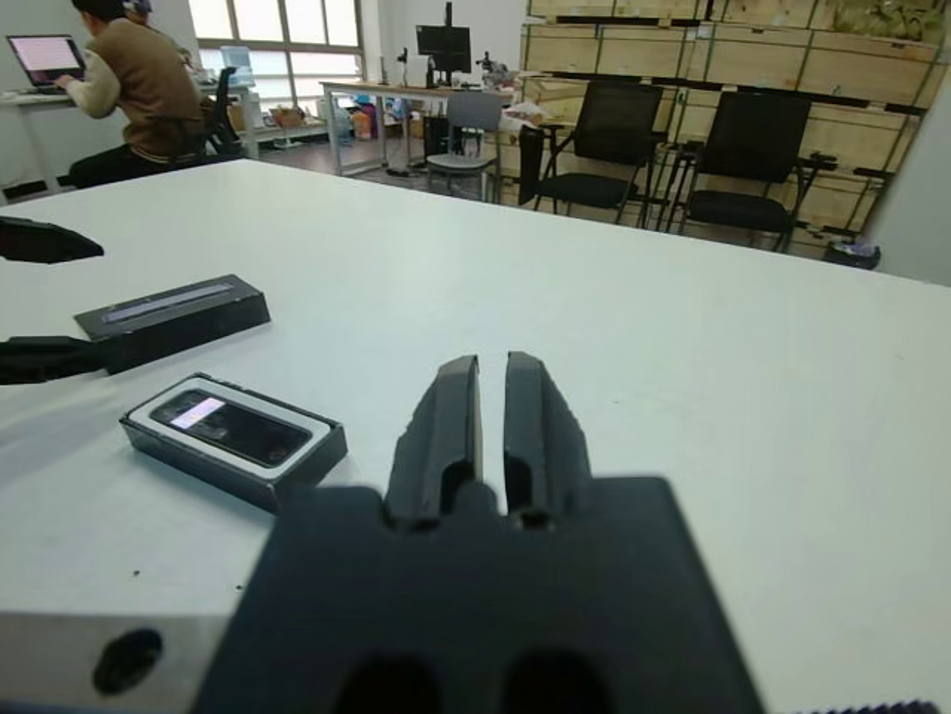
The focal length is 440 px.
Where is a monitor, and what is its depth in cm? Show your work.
Location: (48, 58)
Edge pixels: (46, 36), (46, 85)
Span in pixels = 85 - 36 = 49 px
Real span ~ 23.7 cm
Distance = focal length * real span / span in pixels = 440 * 23.7 / 49 = 212.8 cm
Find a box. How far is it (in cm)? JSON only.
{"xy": [143, 330], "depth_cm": 29.9}
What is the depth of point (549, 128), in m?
2.37
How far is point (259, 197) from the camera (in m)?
0.71
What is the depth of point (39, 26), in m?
2.44
